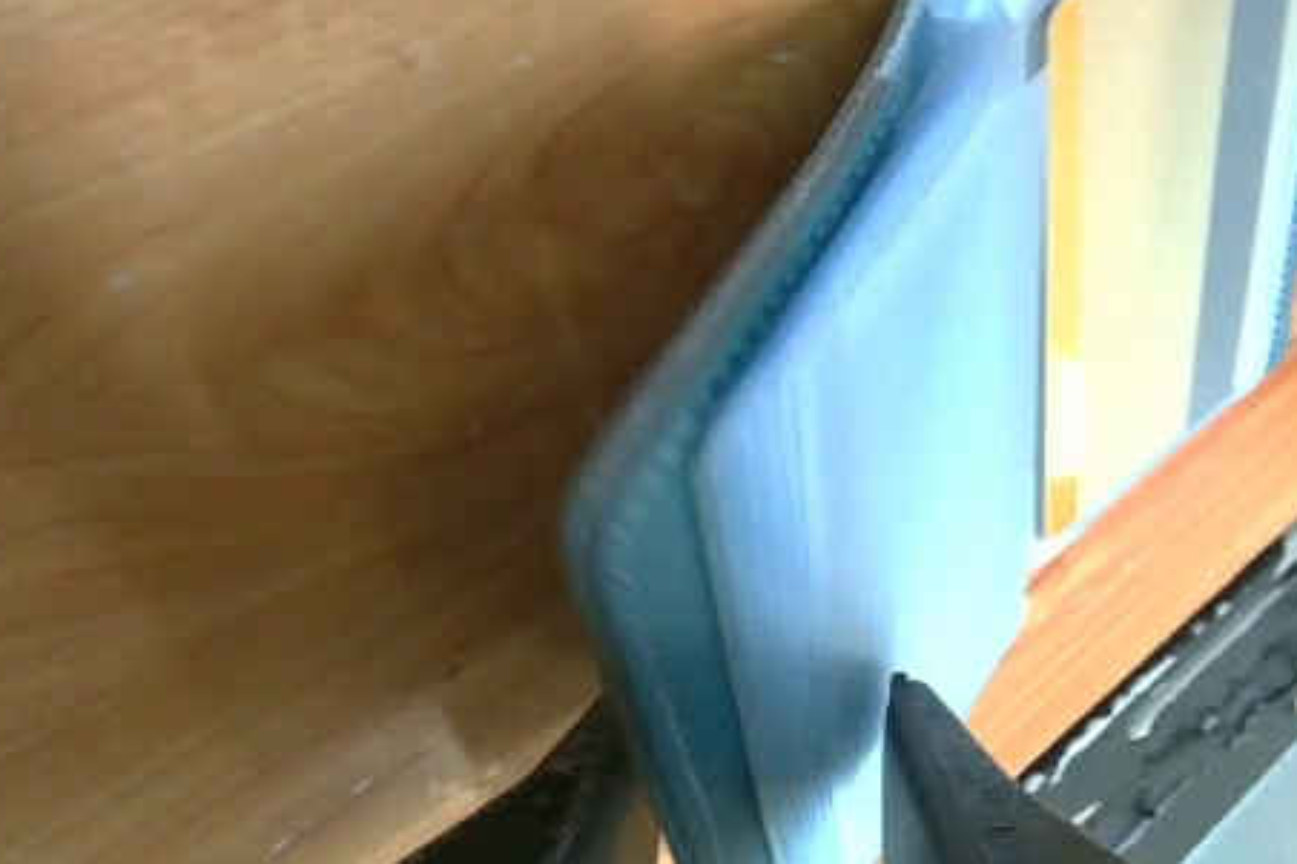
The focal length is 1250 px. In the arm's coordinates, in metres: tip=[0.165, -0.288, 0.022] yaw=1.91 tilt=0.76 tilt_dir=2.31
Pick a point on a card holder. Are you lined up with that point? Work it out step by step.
Card holder: pixel (810, 523)
Where the gripper would land if lowered vertically: (773, 703)
Offset right in the image: about -0.008 m, after correcting for the viewing angle (in raw pixels, the point is right of the landing spot)
Offset up in the image: about 0.036 m
Image right, in the arm's axes = (cos(yaw), sin(yaw)) = (cos(1.91), sin(1.91)) = (-0.333, 0.943)
Image up, in the arm's axes = (-sin(yaw), cos(yaw)) = (-0.943, -0.333)
Move = offset right * image right + offset up * image up = -0.008 * (-0.333, 0.943) + 0.036 * (-0.943, -0.333) = (-0.031, -0.020) m
Goal = tip + move = (0.165, -0.288) + (-0.031, -0.020) = (0.134, -0.308) m
Length of the move = sqrt((-0.031)^2 + (-0.020)^2) = 0.037 m
Lined up (within 0.02 m)? 0.037 >= 0.02, so no
